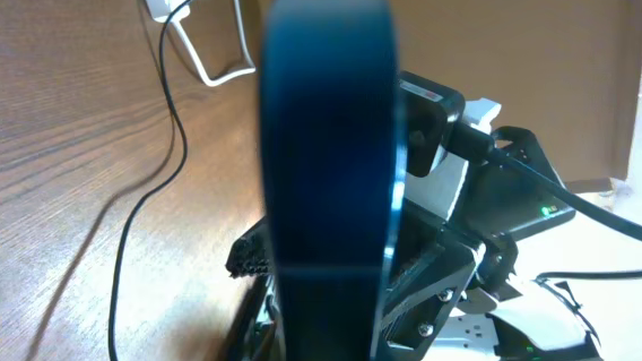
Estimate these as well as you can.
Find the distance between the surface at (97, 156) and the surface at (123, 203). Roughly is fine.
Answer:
5 cm
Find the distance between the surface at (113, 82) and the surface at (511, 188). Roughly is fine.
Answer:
36 cm
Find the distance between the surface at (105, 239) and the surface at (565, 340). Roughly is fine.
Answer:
49 cm
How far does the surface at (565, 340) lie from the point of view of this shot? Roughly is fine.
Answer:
40 cm
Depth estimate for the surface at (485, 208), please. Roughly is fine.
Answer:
24 cm
